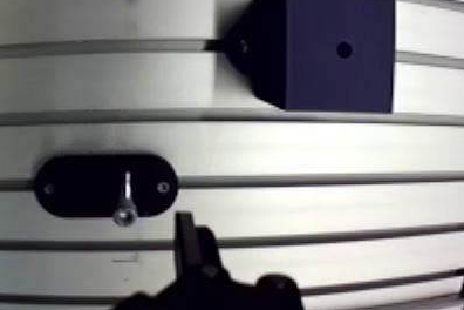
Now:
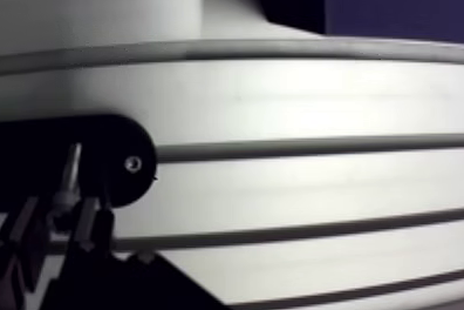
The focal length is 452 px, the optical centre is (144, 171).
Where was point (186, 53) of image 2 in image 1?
[202, 116]
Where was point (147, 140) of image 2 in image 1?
[172, 172]
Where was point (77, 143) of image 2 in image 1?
[127, 173]
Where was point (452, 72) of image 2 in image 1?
[388, 128]
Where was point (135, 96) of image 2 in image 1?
[166, 143]
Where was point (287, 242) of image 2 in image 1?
[267, 248]
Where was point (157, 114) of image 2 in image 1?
[180, 155]
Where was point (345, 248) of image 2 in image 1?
[309, 254]
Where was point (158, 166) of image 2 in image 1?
[179, 190]
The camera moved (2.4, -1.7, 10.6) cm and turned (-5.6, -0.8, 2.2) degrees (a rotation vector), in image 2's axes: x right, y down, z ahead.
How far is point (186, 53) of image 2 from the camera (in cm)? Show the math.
Match in image 1: (202, 116)
Lens distortion: small
Corrected for the turn = (202, 116) rotated by (5.6, 0.8, -2.2) degrees = (206, 68)
Shift in x = 206 - 186 = 20 px
Pixels from centre = 206 - 144 = 62 px
Depth = (focal length × move right - pixels from centre × move ahead) / shift = (452 × 2.4 - 62 × 10.6) / 20 = (1084.8 - 657.2) / 20 = 427.6 / 20 = 21.4 cm
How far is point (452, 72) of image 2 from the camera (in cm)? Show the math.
Match in image 1: (388, 128)
Lens distortion: too large to triangulate
Depth ≈ 20.2 cm
